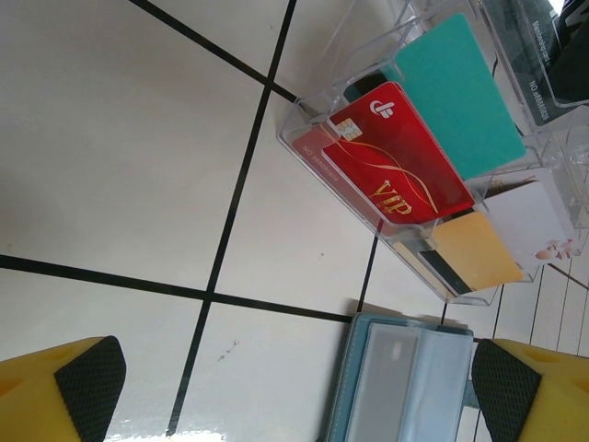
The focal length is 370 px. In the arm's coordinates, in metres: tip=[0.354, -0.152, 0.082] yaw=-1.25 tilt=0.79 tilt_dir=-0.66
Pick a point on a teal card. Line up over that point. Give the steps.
Teal card: at (460, 102)
Spot straight below the gripper: (183, 299)
Gap right in the image ≈ 0.102 m
Gap up in the image ≈ 0.084 m
Image right, in the arm's axes = (cos(yaw), sin(yaw)) = (cos(-1.25), sin(-1.25)) = (0.315, -0.949)
Image up, in the arm's axes = (-sin(yaw), cos(yaw)) = (0.949, 0.315)
Move = gap right · image right + gap up · image up = 0.102 · (0.315, -0.949) + 0.084 · (0.949, 0.315) = (0.112, -0.070) m
Target = tip + move = (0.354, -0.152) + (0.112, -0.070) = (0.466, -0.222) m
Distance to move = √(0.112² + (-0.070)²) = 0.132 m
Already lined up (within 0.02 m)? 0.132 ≥ 0.02, so no
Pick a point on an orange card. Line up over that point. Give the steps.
Orange card: at (474, 253)
Spot straight below the gripper: (183, 299)
Gap right in the image ≈ 0.172 m
Gap up in the image ≈ 0.008 m
Image right, in the arm's axes = (cos(yaw), sin(yaw)) = (cos(-1.25), sin(-1.25)) = (0.315, -0.949)
Image up, in the arm's axes = (-sin(yaw), cos(yaw)) = (0.949, 0.315)
Move = gap right · image right + gap up · image up = 0.172 · (0.315, -0.949) + 0.008 · (0.949, 0.315) = (0.062, -0.161) m
Target = tip + move = (0.354, -0.152) + (0.062, -0.161) = (0.416, -0.313) m
Distance to move = √(0.062² + (-0.161)²) = 0.173 m
Already lined up (within 0.02 m)? 0.173 ≥ 0.02, so no
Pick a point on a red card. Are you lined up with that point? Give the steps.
Red card: at (396, 166)
Spot straight below the gripper: (183, 299)
Gap right in the image ≈ 0.093 m
Gap up in the image ≈ 0.058 m
Image right, in the arm's axes = (cos(yaw), sin(yaw)) = (cos(-1.25), sin(-1.25)) = (0.315, -0.949)
Image up, in the arm's axes = (-sin(yaw), cos(yaw)) = (0.949, 0.315)
Move = gap right · image right + gap up · image up = 0.093 · (0.315, -0.949) + 0.058 · (0.949, 0.315) = (0.084, -0.070) m
Target = tip + move = (0.354, -0.152) + (0.084, -0.070) = (0.438, -0.222) m
Distance to move = √(0.084² + (-0.070)²) = 0.109 m
Lined up (within 0.02 m)? 0.109 ≥ 0.02, so no
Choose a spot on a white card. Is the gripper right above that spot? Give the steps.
White card: at (534, 216)
Spot straight below the gripper: (183, 299)
Gap right in the image ≈ 0.184 m
Gap up in the image ≈ 0.031 m
Image right, in the arm's axes = (cos(yaw), sin(yaw)) = (cos(-1.25), sin(-1.25)) = (0.315, -0.949)
Image up, in the arm's axes = (-sin(yaw), cos(yaw)) = (0.949, 0.315)
Move = gap right · image right + gap up · image up = 0.184 · (0.315, -0.949) + 0.031 · (0.949, 0.315) = (0.087, -0.165) m
Target = tip + move = (0.354, -0.152) + (0.087, -0.165) = (0.441, -0.317) m
Distance to move = √(0.087² + (-0.165)²) = 0.187 m
Lined up (within 0.02 m)? 0.187 ≥ 0.02, so no
